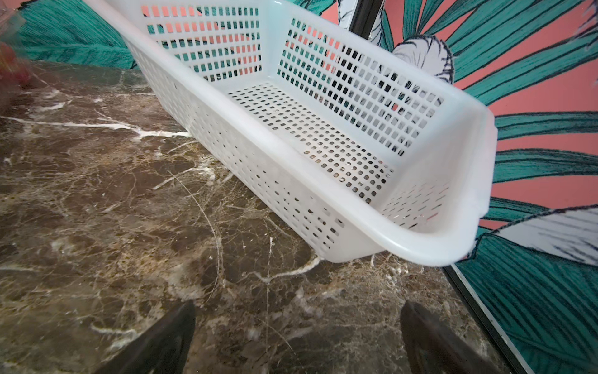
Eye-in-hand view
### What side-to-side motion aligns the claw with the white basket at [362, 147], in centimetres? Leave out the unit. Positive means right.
9.7

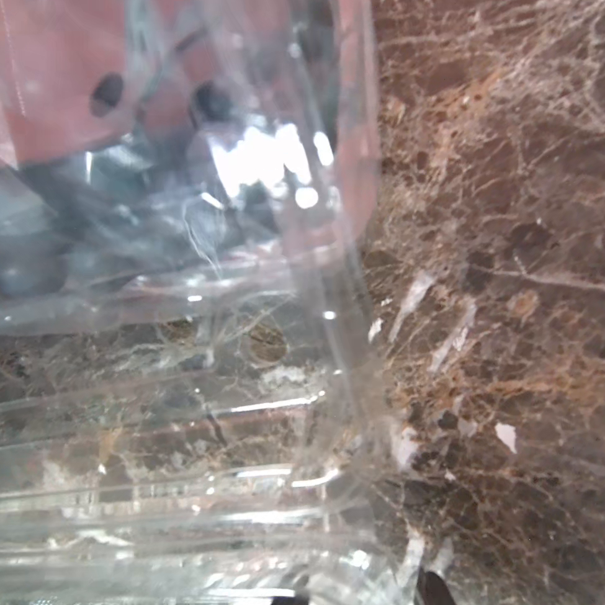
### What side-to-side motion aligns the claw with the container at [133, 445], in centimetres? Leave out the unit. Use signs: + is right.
-8.8

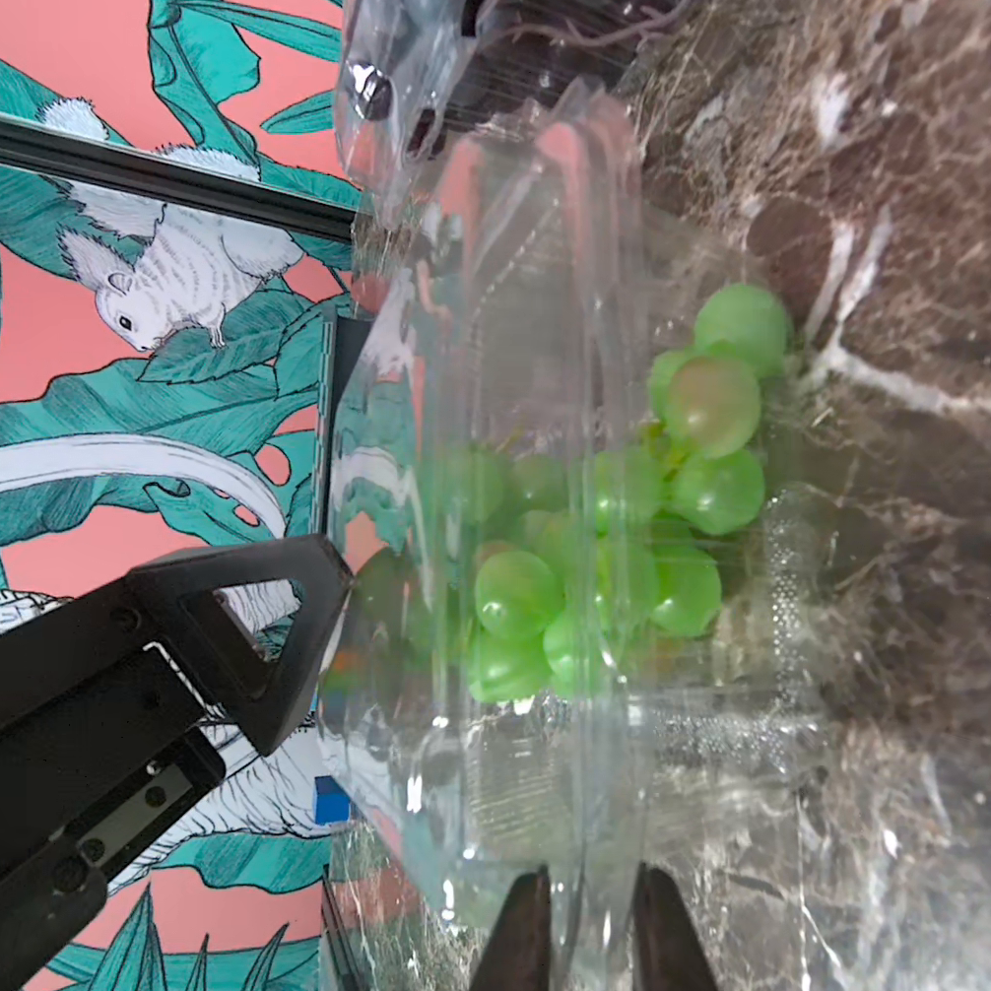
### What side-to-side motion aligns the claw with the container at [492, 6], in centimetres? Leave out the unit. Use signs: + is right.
-2.4

